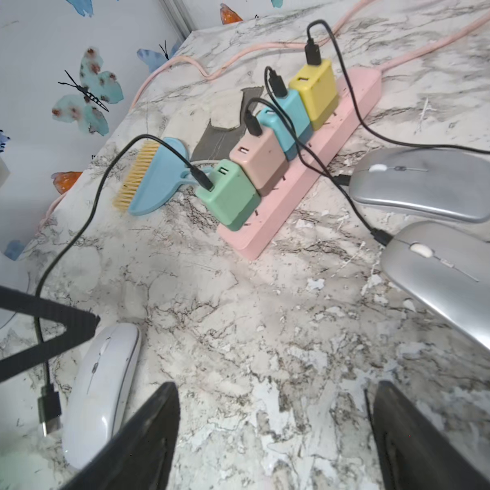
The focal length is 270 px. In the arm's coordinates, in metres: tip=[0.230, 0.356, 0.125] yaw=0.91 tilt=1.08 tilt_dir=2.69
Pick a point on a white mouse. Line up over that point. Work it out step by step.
White mouse: pixel (101, 394)
Spot straight below the gripper: (331, 417)
Gap right in the image ≈ -0.190 m
Gap up in the image ≈ 0.015 m
Image right, in the arm's axes = (cos(yaw), sin(yaw)) = (cos(0.91), sin(0.91)) = (0.614, 0.790)
Image up, in the arm's axes = (-sin(yaw), cos(yaw)) = (-0.790, 0.614)
Move = gap right × image right + gap up × image up = -0.190 × (0.614, 0.790) + 0.015 × (-0.790, 0.614) = (-0.129, -0.141) m
New position = tip + move = (0.230, 0.356) + (-0.129, -0.141) = (0.101, 0.215) m
Distance to move = √((-0.129)² + (-0.141)²) = 0.191 m
Lined up already (within 0.02 m)? 0.191 ≥ 0.02, so no
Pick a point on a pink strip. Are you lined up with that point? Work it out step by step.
Pink strip: pixel (281, 220)
Spot straight below the gripper: (331, 417)
Gap right in the image ≈ -0.028 m
Gap up in the image ≈ 0.155 m
Image right, in the arm's axes = (cos(yaw), sin(yaw)) = (cos(0.91), sin(0.91)) = (0.614, 0.790)
Image up, in the arm's axes = (-sin(yaw), cos(yaw)) = (-0.790, 0.614)
Move = gap right × image right + gap up × image up = -0.028 × (0.614, 0.790) + 0.155 × (-0.790, 0.614) = (-0.140, 0.073) m
New position = tip + move = (0.230, 0.356) + (-0.140, 0.073) = (0.090, 0.429) m
Distance to move = √((-0.140)² + 0.073²) = 0.158 m
Lined up (within 0.02 m)? 0.158 ≥ 0.02, so no
